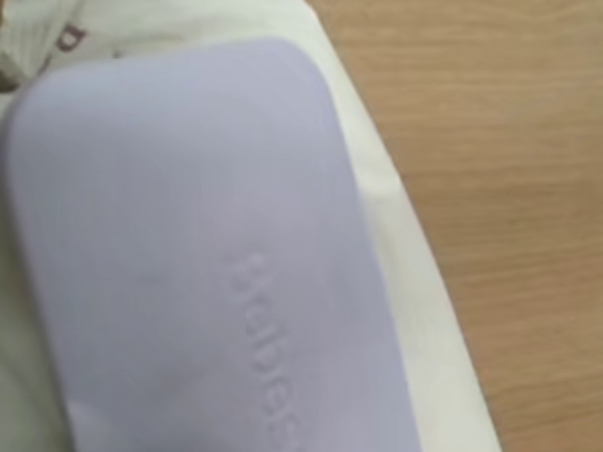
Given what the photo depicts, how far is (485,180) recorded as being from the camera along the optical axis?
0.255m

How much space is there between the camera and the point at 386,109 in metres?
0.241

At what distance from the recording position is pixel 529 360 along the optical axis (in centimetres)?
25.4

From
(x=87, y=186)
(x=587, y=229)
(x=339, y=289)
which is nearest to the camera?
(x=87, y=186)

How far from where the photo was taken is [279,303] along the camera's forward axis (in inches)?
5.12

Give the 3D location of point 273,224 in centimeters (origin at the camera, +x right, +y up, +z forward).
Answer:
(-0.5, 0.0, 13.1)

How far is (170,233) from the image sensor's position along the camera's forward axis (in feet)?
0.392

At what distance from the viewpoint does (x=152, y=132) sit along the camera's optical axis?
0.120 metres

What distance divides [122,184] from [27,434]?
0.041 metres

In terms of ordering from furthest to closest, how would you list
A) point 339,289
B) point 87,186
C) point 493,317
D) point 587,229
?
1. point 587,229
2. point 493,317
3. point 339,289
4. point 87,186

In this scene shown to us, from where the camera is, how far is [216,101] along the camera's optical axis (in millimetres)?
127

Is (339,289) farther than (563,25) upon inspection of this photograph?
No

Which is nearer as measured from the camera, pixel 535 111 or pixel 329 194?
pixel 329 194

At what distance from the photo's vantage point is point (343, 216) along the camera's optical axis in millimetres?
141

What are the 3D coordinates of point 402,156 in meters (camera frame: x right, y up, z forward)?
(0.030, 0.021, 0.242)

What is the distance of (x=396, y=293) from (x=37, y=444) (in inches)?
2.88

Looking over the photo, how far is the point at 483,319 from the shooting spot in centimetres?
24.8

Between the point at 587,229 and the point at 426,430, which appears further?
the point at 587,229

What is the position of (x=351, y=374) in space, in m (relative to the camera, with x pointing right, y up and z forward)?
(0.009, -0.027, 0.140)

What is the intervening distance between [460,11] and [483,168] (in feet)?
0.166

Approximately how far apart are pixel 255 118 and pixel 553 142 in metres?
0.166

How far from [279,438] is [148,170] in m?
0.049

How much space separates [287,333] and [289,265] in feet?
0.038
